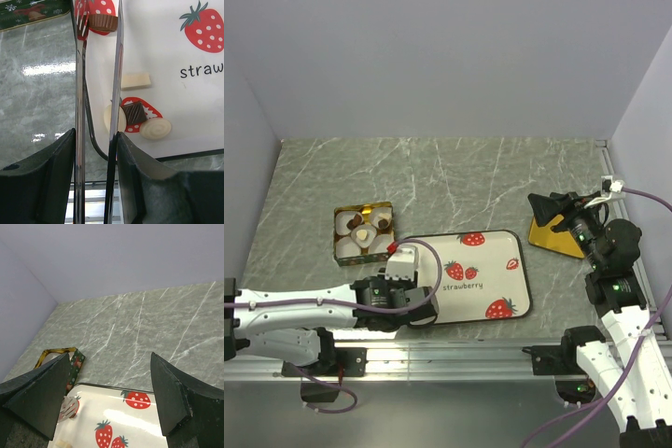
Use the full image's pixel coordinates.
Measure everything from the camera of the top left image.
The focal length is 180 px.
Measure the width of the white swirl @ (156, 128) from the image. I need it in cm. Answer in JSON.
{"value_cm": 2.8}

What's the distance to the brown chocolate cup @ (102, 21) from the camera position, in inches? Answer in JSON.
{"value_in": 8.2}

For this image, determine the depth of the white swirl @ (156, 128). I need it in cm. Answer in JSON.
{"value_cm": 23.0}

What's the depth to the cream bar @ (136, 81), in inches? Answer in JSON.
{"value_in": 8.4}

